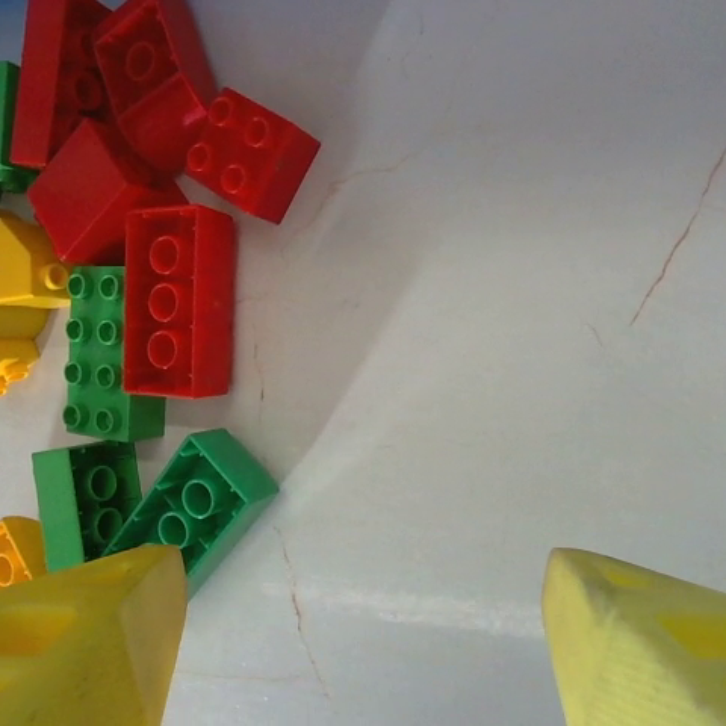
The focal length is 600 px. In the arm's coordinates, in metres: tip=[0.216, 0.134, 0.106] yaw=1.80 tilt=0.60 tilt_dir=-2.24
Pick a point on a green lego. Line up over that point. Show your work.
Green lego: at (191, 499)
Where the gripper would land: (484, 473)
Gap right in the image ≈ -0.093 m
Gap up in the image ≈ -0.013 m
Image right, in the arm's axes = (cos(yaw), sin(yaw)) = (cos(1.80), sin(1.80)) = (-0.227, 0.974)
Image up, in the arm's axes = (-sin(yaw), cos(yaw)) = (-0.974, -0.227)
Move = gap right × image right + gap up × image up = -0.093 × (-0.227, 0.974) + (-0.013) × (-0.974, -0.227) = (0.034, -0.088) m
Target = tip + move = (0.216, 0.134) + (0.034, -0.088) = (0.250, 0.046) m
Distance to move = √(0.034² + (-0.088)²) = 0.094 m
Lined up already (within 0.02 m)? 0.094 ≥ 0.02, so no
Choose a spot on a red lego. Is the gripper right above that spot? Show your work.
Red lego: at (179, 297)
Where the gripper would land: (484, 473)
Gap right in the image ≈ -0.097 m
Gap up in the image ≈ 0.054 m
Image right, in the arm's axes = (cos(yaw), sin(yaw)) = (cos(1.80), sin(1.80)) = (-0.227, 0.974)
Image up, in the arm's axes = (-sin(yaw), cos(yaw)) = (-0.974, -0.227)
Move = gap right × image right + gap up × image up = -0.097 × (-0.227, 0.974) + 0.054 × (-0.974, -0.227) = (-0.031, -0.107) m
Target = tip + move = (0.216, 0.134) + (-0.031, -0.107) = (0.185, 0.027) m
Distance to move = √((-0.031)² + (-0.107)²) = 0.111 m
Lined up (within 0.02 m)? 0.111 ≥ 0.02, so no
